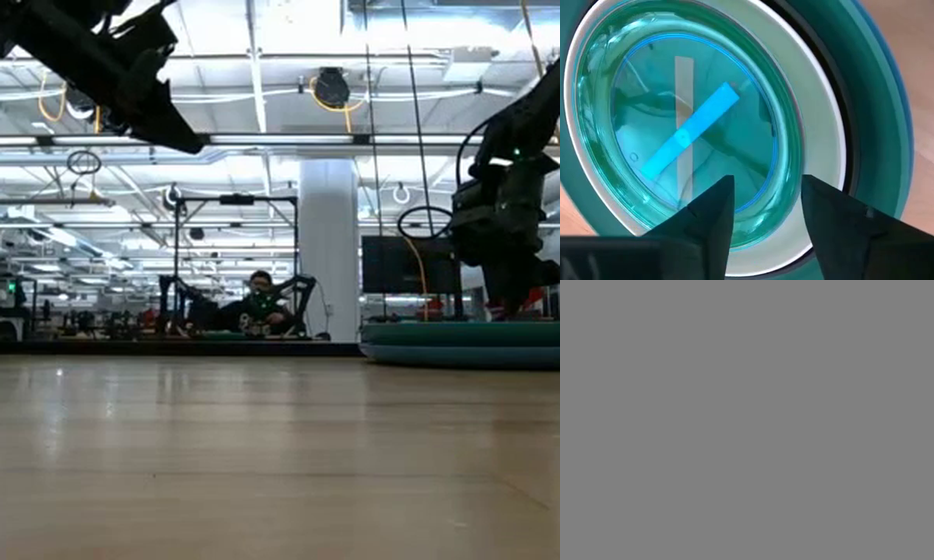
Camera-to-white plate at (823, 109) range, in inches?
4.5 inches.
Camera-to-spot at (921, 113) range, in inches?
5.0 inches.
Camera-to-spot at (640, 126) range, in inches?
6.7 inches.
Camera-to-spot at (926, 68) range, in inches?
4.8 inches.
